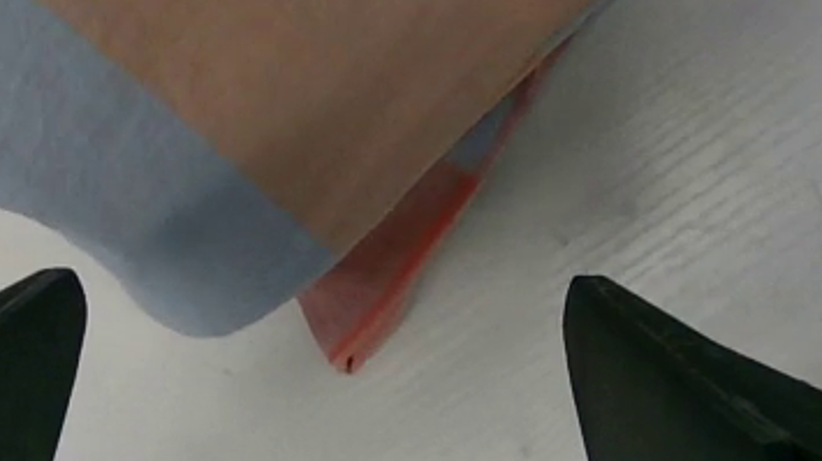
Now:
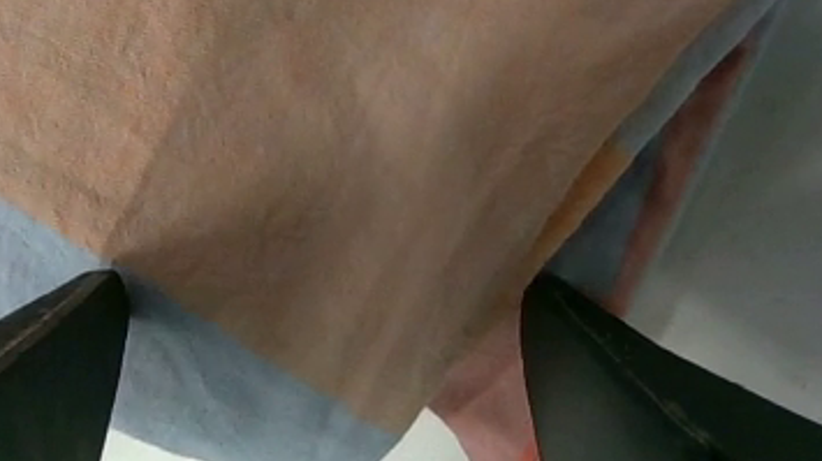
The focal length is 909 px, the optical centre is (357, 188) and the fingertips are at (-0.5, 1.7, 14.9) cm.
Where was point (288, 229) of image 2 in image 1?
[294, 78]
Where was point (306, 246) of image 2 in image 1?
[315, 98]
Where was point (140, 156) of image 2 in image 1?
out of view
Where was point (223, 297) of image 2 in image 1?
[231, 125]
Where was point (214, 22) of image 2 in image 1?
out of view
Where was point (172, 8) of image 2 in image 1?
out of view
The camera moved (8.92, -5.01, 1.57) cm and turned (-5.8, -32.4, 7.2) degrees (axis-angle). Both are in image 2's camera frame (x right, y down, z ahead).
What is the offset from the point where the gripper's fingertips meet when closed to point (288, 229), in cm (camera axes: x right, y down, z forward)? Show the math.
Same point in image 1: (294, 78)
Lens distortion: small
With the camera's turn undone = (294, 78) rotated by (5.8, 32.4, -7.2) degrees = (829, -66)
Disparity in x = 829 - 288 = 541 px
Pixels from centre = 829 - 357 = 472 px
Depth = (focal length * move right - pixels from centre * move ahead) / disparity = (909 * 8.92 - 472 * 1.57) / 541 = (8108.28 - 741.04) / 541 = 7367.24 / 541 = 13.6 cm
Right of the camera = (x - centre x) * depth / focal length = (288 - 357) * 13.6 / 909 = -1.0 cm
Down from the camera = (y - centre y) * depth / focal length = (229 - 188) * 13.6 / 909 = 0.6 cm
From the fingertips = (right, down, depth) - fingertips = (-1.0, 0.6, 13.6) - (-0.5, 1.7, 14.9) = (-0.5, -1.1, -1.3) cm
Between the fingers? maybe
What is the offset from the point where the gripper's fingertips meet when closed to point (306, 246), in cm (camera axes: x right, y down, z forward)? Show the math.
Same point in image 1: (315, 98)
Lens distortion: small
With the camera's turn undone = (315, 98) rotated by (5.8, 32.4, -7.2) degrees = (859, -49)
Disparity in x = 859 - 306 = 553 px
Pixels from centre = 859 - 357 = 502 px
Depth = (focal length * move right - pixels from centre * move ahead) / disparity = (909 * 8.92 - 502 * 1.57) / 553 = (8108.28 - 788.14) / 553 = 7320.14 / 553 = 13.2 cm
Right of the camera = (x - centre x) * depth / focal length = (306 - 357) * 13.2 / 909 = -0.7 cm
Down from the camera = (y - centre y) * depth / focal length = (246 - 188) * 13.2 / 909 = 0.8 cm
From the fingertips = (right, down, depth) - fingertips = (-0.7, 0.8, 13.2) - (-0.5, 1.7, 14.9) = (-0.2, -0.9, -1.7) cm
Between the fingers? no
